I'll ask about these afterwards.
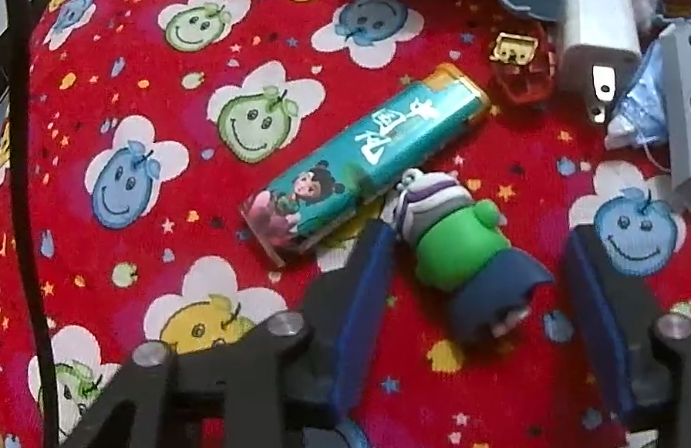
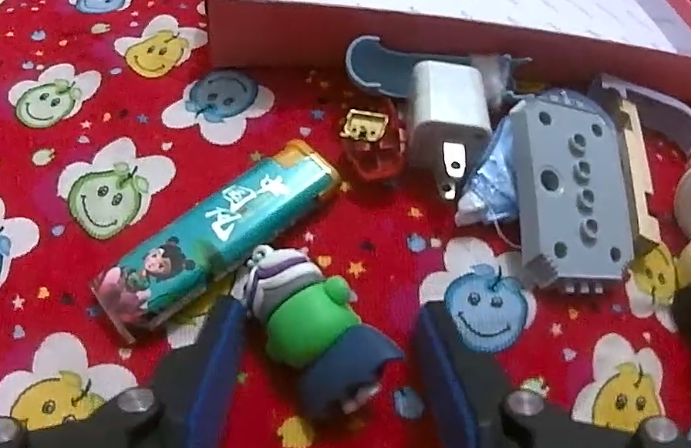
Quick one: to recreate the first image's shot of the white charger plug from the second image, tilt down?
Yes

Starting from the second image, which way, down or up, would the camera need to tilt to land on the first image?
Down

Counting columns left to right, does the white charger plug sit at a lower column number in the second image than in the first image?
Yes

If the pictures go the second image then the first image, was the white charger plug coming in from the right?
No

